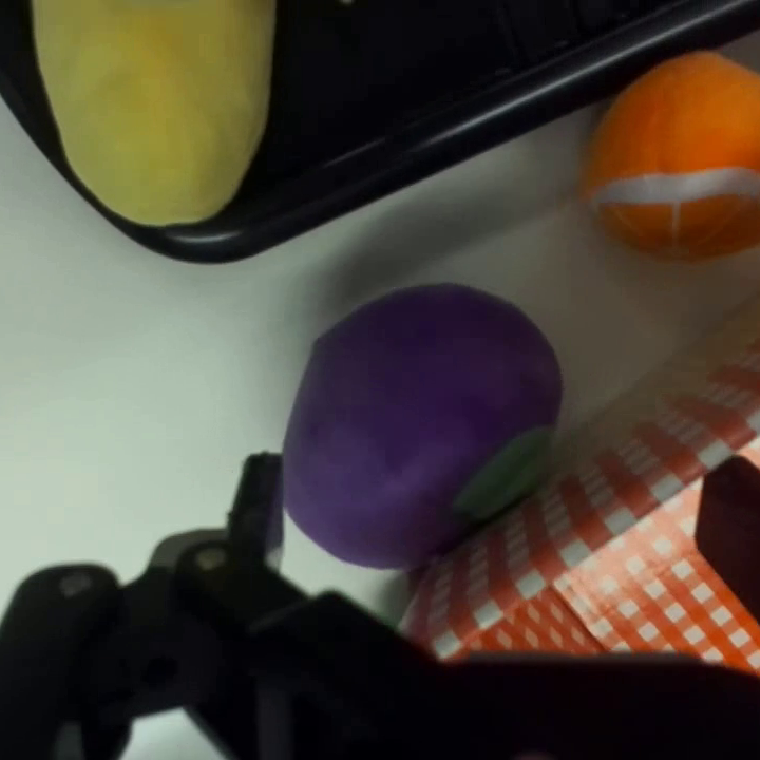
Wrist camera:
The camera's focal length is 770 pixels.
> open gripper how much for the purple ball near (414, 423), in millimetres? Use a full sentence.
The real width of the purple ball near (414, 423) is roughly 65 millimetres.
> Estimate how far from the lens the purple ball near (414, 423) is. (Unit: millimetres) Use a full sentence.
Relative to the camera, the purple ball near (414, 423) sits at a depth of 185 millimetres.
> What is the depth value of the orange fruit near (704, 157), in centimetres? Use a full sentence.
Seen from the camera, the orange fruit near (704, 157) lies at a depth of 17.5 centimetres.
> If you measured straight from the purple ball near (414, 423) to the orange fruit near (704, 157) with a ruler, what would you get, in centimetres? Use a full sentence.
The vector from the purple ball near (414, 423) to the orange fruit near (704, 157) has a length of 8.9 centimetres.
